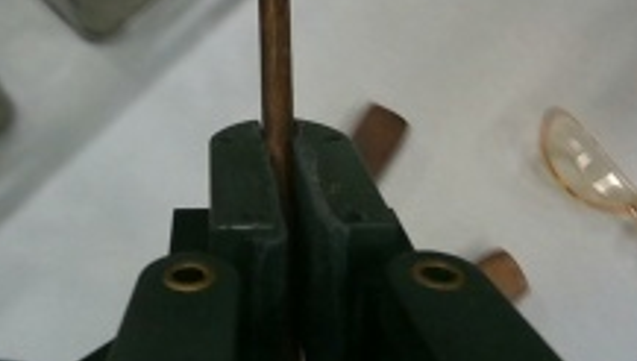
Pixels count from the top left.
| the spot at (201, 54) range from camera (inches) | 9.1 |
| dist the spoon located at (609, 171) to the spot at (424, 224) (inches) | 2.8 |
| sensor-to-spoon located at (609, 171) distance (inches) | 9.6 |
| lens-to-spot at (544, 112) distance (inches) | 9.7 |
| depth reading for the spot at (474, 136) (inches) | 9.4 |
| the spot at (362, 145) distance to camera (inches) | 8.7 |
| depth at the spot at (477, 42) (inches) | 9.9 |
